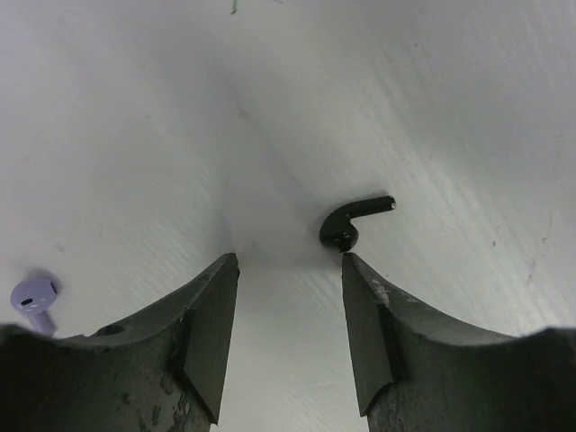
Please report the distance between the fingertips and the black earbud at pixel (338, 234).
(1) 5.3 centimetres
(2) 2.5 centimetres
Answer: 2
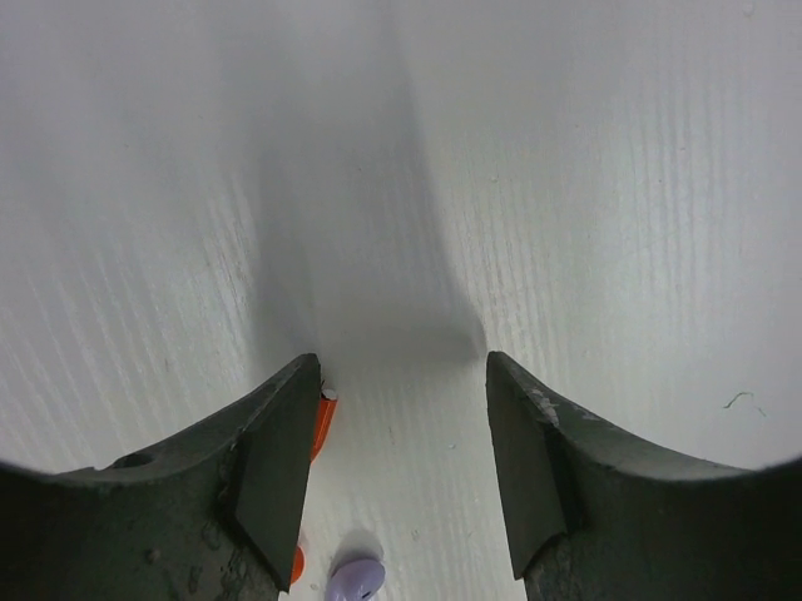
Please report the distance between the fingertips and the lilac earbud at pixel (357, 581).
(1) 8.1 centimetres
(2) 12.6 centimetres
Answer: 1
